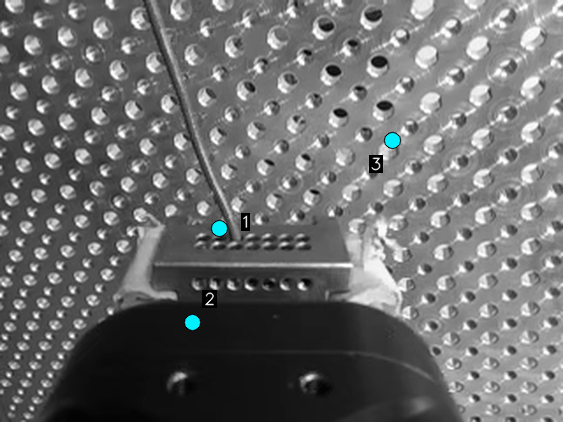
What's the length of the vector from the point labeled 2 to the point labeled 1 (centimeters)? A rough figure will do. around 5 cm
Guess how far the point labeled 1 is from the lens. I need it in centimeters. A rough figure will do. around 13 cm
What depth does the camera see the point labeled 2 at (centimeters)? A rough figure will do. around 8 cm
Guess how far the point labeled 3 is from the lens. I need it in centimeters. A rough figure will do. around 25 cm
